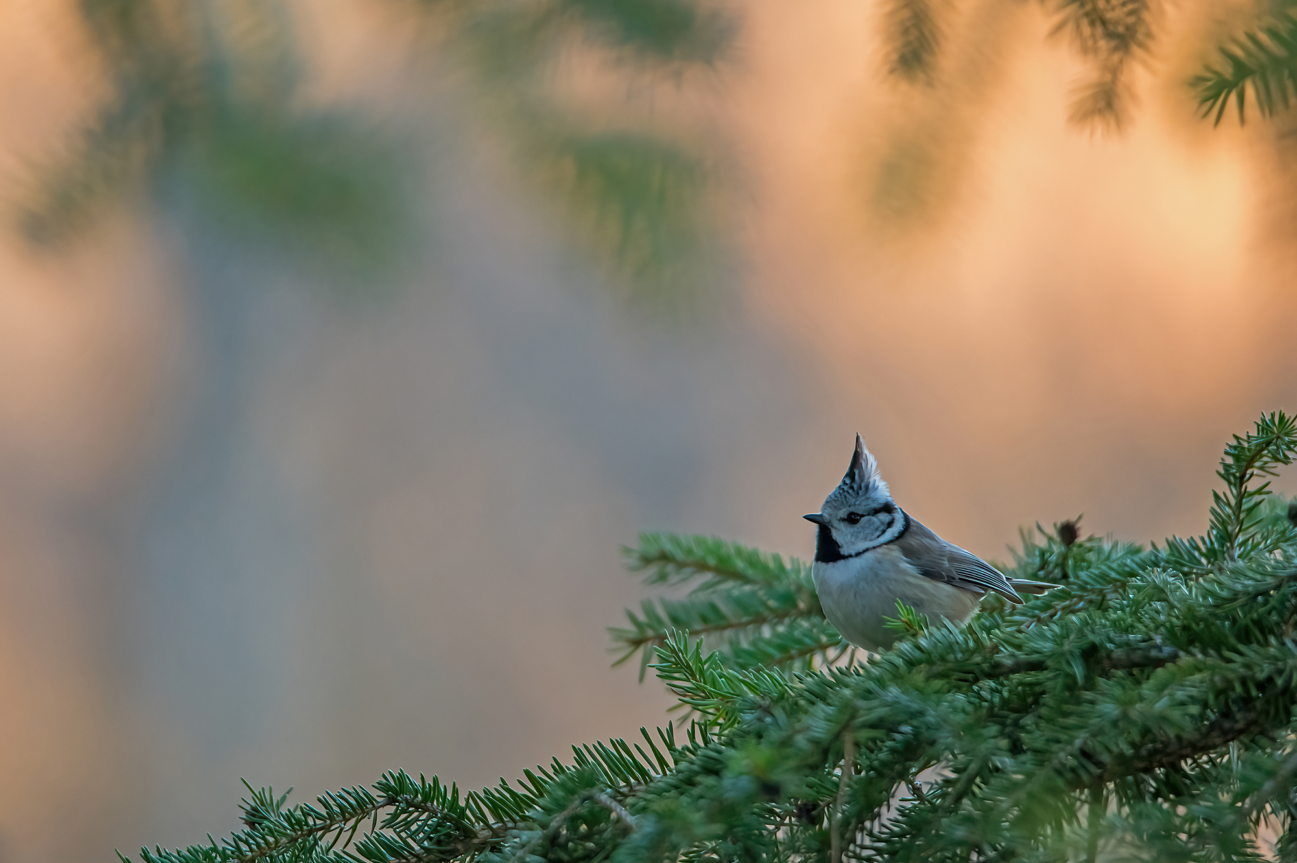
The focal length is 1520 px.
From the spot at pixel (725, 576), how far is the bird at (891, 561)? Measure in millimeters. Use a full sentence.
=> A straight line from the spot at pixel (725, 576) to the bird at (891, 561) would be 73 millimeters long.
From the spot at pixel (690, 595), how far is the spot at pixel (1251, 451)? Measure in millimeters. Use a full sentence.
=> A straight line from the spot at pixel (690, 595) to the spot at pixel (1251, 451) would be 201 millimeters long.
distance camera the bird
Measure in millimeters. Tell me briefly.
=> The bird lies at roughly 581 millimeters from the camera.
Say which is nearer to the lens: the spot at pixel (690, 595) or the spot at pixel (1251, 451). Use a full sentence.
=> Between the spot at pixel (690, 595) and the spot at pixel (1251, 451), the one more in the foreground is the spot at pixel (1251, 451).
depth check: the spot at pixel (725, 576) vs the spot at pixel (1271, 672), which is farther
Use a full sentence.
=> Of the pair the spot at pixel (725, 576) and the spot at pixel (1271, 672), the one farther out is the spot at pixel (725, 576).
